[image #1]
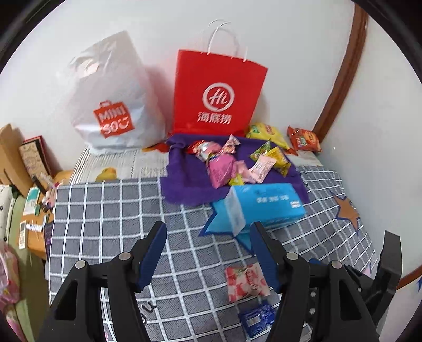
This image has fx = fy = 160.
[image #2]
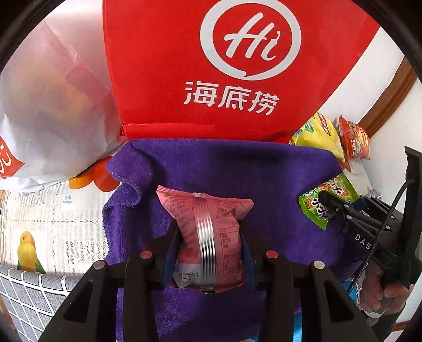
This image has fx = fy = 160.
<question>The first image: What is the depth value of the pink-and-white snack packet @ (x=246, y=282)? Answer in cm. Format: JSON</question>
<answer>{"estimate_cm": 20.9}</answer>
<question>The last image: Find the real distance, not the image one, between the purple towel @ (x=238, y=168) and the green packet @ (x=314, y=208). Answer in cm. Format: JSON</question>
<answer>{"estimate_cm": 12.0}</answer>
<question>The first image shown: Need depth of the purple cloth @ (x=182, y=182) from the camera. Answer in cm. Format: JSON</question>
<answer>{"estimate_cm": 31.2}</answer>
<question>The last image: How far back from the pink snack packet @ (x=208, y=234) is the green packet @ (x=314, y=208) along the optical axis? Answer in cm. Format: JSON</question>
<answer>{"estimate_cm": 8.9}</answer>
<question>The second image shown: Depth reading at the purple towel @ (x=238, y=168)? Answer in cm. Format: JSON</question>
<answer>{"estimate_cm": 20.1}</answer>
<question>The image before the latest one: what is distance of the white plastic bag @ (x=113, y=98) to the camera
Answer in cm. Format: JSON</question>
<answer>{"estimate_cm": 27.3}</answer>
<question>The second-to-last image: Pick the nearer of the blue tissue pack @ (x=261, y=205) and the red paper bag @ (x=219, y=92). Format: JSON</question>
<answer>{"estimate": "blue tissue pack"}</answer>
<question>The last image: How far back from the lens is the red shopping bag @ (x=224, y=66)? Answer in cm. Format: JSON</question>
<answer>{"estimate_cm": 10.7}</answer>
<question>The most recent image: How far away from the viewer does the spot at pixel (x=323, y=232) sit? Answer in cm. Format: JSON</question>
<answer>{"estimate_cm": 18.5}</answer>
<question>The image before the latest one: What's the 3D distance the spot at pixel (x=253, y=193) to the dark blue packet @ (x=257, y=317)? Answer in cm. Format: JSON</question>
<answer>{"estimate_cm": 22.6}</answer>
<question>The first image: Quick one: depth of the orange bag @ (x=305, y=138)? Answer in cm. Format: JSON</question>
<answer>{"estimate_cm": 60.0}</answer>
